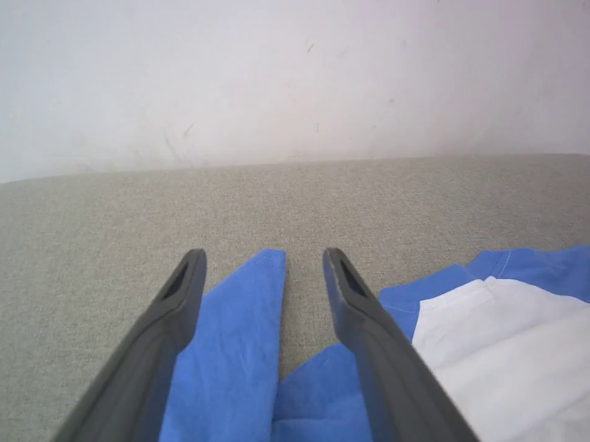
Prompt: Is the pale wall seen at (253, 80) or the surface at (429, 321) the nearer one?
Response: The surface at (429, 321)

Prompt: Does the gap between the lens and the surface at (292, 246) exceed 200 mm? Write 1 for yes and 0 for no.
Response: 1

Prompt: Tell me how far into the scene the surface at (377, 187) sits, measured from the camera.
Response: Approx. 41.6 cm

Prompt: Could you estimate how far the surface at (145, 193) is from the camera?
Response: Approx. 37.7 cm

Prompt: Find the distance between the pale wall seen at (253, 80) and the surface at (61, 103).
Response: Approx. 29.9 cm

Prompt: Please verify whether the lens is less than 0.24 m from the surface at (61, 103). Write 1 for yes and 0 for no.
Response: 0

